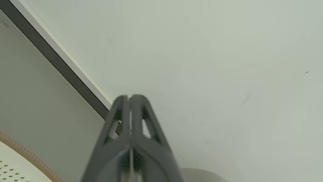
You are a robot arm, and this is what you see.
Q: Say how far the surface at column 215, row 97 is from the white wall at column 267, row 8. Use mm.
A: 286 millimetres
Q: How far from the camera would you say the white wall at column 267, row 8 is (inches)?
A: 25.5 inches
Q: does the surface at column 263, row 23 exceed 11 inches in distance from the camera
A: Yes
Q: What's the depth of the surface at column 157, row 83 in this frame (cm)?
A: 79.5 centimetres
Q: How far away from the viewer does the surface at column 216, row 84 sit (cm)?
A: 79.2 centimetres
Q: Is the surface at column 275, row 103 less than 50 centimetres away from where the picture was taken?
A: No
